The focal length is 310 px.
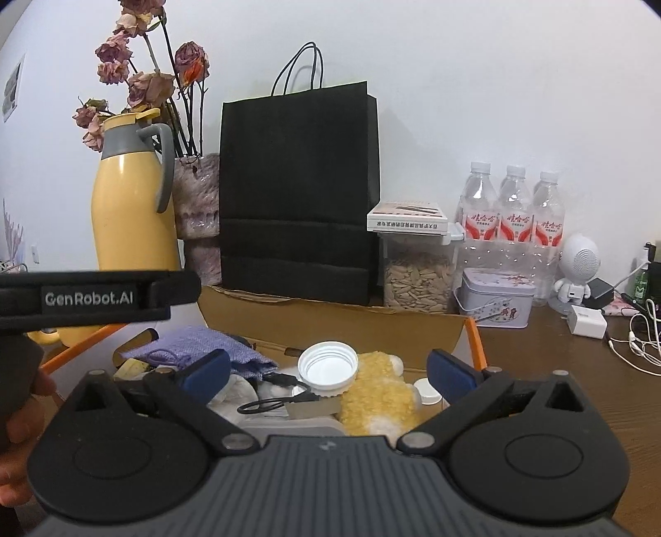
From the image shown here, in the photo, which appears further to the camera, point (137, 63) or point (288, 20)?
point (137, 63)

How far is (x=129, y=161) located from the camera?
0.350 metres

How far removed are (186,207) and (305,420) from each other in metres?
0.450

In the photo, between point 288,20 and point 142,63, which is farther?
point 142,63

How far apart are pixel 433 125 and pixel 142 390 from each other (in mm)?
524

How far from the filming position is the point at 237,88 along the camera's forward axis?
51.6 cm

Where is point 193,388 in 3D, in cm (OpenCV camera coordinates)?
(-4.9, 4.1, 9.8)

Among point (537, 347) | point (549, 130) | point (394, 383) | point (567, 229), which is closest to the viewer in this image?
point (394, 383)

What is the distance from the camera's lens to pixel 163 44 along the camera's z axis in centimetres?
50.9

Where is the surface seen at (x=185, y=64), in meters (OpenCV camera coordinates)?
(-0.212, -0.311, 0.338)

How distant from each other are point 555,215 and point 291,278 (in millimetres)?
446

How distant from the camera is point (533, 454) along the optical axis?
4.3 centimetres

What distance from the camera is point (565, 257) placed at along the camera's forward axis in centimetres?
40.4

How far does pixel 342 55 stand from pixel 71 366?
59.4 centimetres

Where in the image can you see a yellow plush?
(378, 397)

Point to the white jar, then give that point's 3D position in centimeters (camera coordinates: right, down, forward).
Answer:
(329,368), at (0.0, 6.1, 19.9)

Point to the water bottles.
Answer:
[514, 225]

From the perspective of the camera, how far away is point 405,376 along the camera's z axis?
0.978 ft

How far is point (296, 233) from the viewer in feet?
1.506

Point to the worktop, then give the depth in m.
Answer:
(578, 372), 0.267 m

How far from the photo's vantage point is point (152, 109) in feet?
1.101
